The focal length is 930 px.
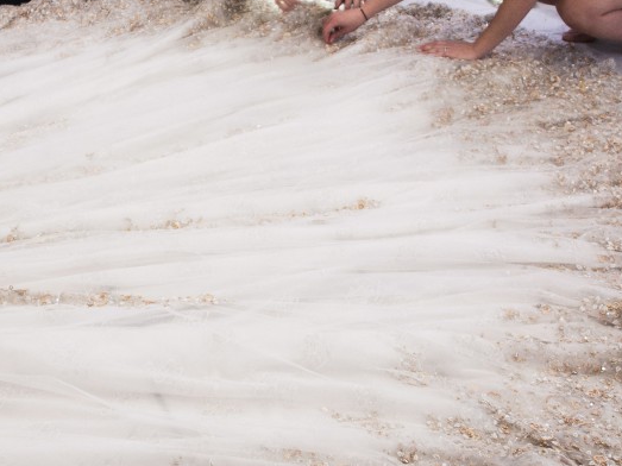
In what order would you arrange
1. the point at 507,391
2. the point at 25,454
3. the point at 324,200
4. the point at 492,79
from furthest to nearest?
the point at 492,79, the point at 324,200, the point at 507,391, the point at 25,454

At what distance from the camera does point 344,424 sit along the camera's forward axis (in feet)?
4.62

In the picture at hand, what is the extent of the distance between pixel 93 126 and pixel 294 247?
0.61 meters

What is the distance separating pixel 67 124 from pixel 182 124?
0.26m

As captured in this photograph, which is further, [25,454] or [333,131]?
[333,131]

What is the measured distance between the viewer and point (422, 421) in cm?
144

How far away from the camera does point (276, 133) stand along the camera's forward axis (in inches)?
80.6

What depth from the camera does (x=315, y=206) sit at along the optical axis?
6.04 ft

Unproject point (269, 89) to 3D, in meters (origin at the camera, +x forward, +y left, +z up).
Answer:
(2.24, 0.10, 0.34)

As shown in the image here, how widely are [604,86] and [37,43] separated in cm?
144

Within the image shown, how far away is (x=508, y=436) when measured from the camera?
57.0 inches

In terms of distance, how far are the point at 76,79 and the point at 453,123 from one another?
35.1 inches

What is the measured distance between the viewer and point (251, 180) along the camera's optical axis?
1887mm

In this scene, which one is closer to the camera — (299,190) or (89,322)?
(89,322)

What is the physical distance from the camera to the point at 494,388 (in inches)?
60.0

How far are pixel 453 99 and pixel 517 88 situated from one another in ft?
0.62

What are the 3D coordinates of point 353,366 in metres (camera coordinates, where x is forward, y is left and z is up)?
(1.50, -0.06, -0.21)

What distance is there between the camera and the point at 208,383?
141 cm

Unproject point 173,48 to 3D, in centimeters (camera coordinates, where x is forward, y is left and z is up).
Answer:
(238, 36, 48)

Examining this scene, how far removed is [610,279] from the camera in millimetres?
1777

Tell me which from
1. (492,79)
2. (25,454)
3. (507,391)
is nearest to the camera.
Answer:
(25,454)

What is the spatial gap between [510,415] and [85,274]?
2.34ft
